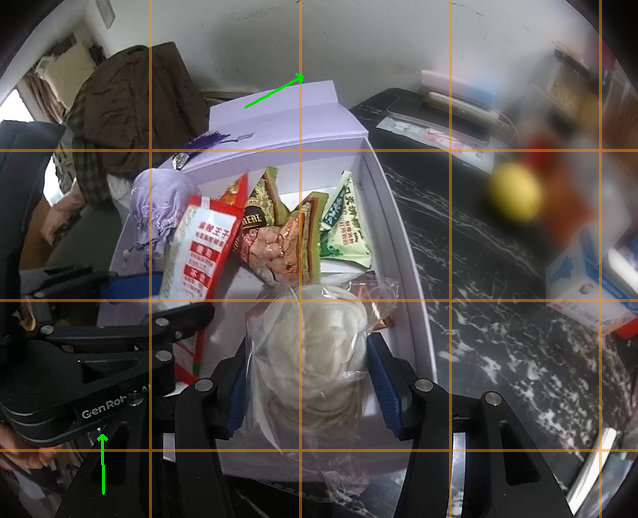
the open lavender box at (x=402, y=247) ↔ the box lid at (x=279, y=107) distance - 0.335 m
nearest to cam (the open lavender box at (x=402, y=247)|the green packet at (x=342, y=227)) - the open lavender box
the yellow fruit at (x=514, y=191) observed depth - 0.153 m
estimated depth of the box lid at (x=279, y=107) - 0.326 m
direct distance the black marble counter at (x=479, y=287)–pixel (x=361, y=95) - 0.449 m
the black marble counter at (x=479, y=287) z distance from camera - 0.163 m
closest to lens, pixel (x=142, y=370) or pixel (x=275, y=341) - pixel (x=142, y=370)
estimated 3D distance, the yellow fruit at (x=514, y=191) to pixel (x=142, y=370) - 0.271 m
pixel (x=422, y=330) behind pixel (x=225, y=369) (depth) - 0.025 m
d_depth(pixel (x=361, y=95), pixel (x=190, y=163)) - 0.221 m
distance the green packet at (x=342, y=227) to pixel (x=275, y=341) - 0.098 m
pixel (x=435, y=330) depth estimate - 0.155 m
